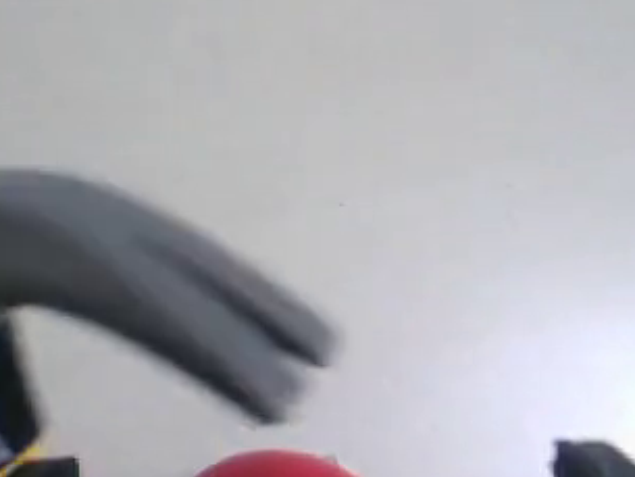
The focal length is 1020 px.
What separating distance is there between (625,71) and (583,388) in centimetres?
22.0

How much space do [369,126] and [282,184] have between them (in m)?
0.066

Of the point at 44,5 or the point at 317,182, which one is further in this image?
the point at 317,182

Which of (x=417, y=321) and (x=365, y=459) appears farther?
(x=417, y=321)

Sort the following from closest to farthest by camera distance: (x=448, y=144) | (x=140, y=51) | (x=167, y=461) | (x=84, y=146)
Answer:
(x=167, y=461) < (x=84, y=146) < (x=140, y=51) < (x=448, y=144)

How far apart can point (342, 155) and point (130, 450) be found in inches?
6.91

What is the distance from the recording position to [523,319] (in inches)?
19.17

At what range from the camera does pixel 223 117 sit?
1.448 ft

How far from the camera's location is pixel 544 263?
51.1 centimetres

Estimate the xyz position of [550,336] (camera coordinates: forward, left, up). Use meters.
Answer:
(0.492, -0.111, -0.047)

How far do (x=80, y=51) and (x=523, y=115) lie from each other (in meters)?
0.246

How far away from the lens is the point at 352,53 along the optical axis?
1.643ft

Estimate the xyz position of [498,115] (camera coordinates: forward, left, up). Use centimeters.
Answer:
(53.8, -9.5, 6.4)

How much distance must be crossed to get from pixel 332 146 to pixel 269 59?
49 mm

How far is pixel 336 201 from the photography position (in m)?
0.456

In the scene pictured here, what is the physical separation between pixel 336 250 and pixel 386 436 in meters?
0.082

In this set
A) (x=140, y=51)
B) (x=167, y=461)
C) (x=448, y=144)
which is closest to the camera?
(x=167, y=461)

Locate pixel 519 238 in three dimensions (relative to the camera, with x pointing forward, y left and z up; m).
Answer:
(0.508, -0.100, 0.000)

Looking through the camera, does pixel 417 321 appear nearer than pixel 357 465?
No

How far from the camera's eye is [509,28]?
575mm

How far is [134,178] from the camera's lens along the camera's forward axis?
40.5 cm

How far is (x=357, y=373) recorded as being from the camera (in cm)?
42.4

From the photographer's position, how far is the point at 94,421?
0.356 meters
